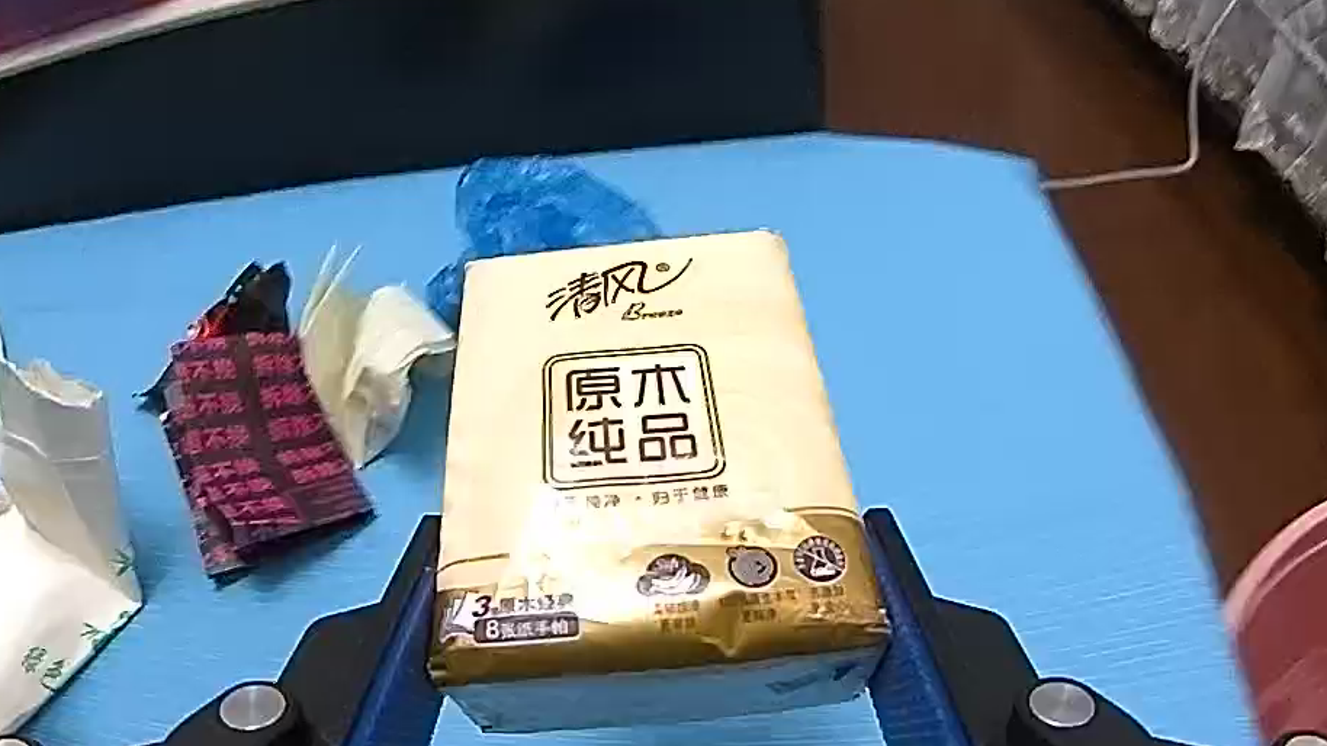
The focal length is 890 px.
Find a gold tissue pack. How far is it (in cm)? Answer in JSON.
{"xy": [651, 550], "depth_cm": 10.3}
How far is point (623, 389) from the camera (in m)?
0.120
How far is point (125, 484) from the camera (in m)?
0.276
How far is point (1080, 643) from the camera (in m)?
0.194
